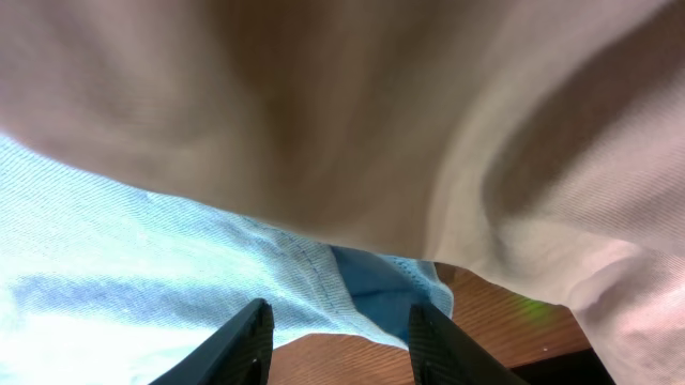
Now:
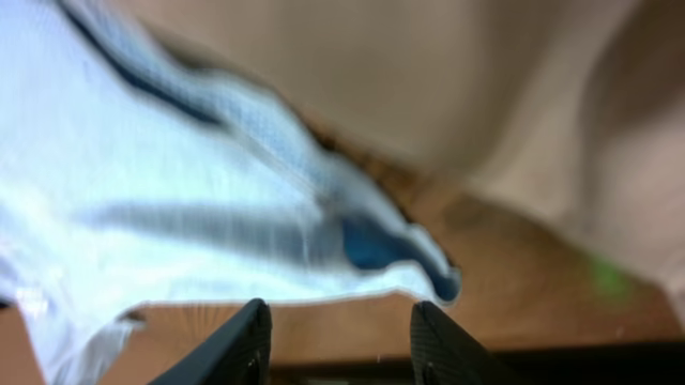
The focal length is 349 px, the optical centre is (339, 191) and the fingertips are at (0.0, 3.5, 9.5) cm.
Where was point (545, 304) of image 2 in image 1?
[485, 335]
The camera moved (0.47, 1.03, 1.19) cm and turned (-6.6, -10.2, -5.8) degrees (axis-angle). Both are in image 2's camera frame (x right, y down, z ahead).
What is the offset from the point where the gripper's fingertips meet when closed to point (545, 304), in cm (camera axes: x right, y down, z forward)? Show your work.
In image 1: (485, 335)
Lens distortion: small
With the camera's turn undone = (485, 335) rotated by (6.6, 10.2, 5.8) degrees = (541, 318)
Disparity in y = 318 - 304 = 14 px
Pixels from centre = 318 - 191 = 127 px
Depth = (focal length * move down - pixels from centre * move ahead) / disparity = (349 * 1.03 - 127 * 1.19) / 14 = (359.47 - 151.13) / 14 = 208.34 / 14 = 14.9 cm
Right of the camera = (x - centre x) * depth / focal length = (545 - 339) * 14.9 / 349 = 8.8 cm
Down from the camera = (y - centre y) * depth / focal length = (304 - 191) * 14.9 / 349 = 4.8 cm
Offset = (right, down, depth) - fingertips = (8.8, 4.8, 14.9) - (0.0, 3.5, 9.5) = (8.8, 1.3, 5.4) cm
If I closed now, would that point be between the fingertips? no
